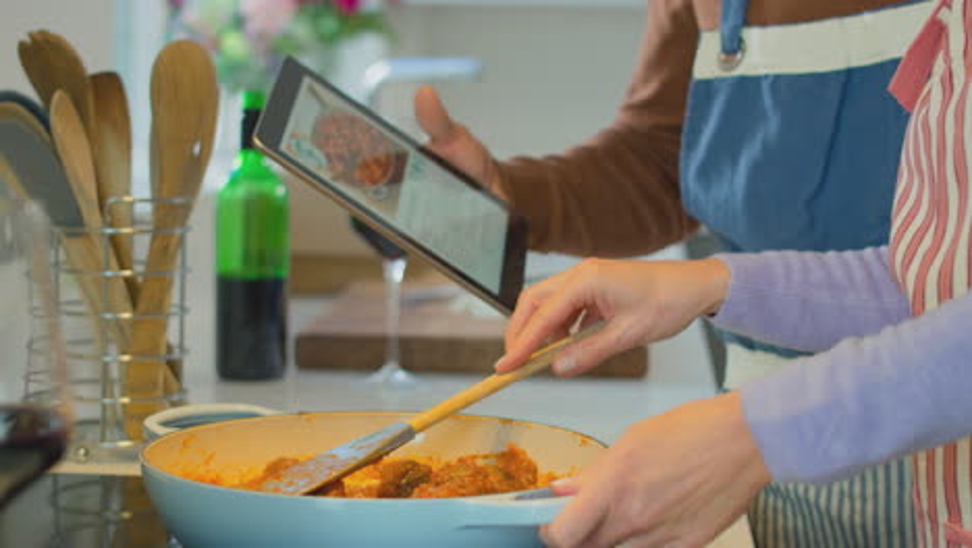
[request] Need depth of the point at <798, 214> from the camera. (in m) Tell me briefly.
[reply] It's 1.53 meters away.
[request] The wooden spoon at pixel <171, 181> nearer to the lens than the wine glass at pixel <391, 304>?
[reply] Yes
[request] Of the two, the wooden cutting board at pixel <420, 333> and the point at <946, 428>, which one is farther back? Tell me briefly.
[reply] The wooden cutting board at pixel <420, 333> is farther.
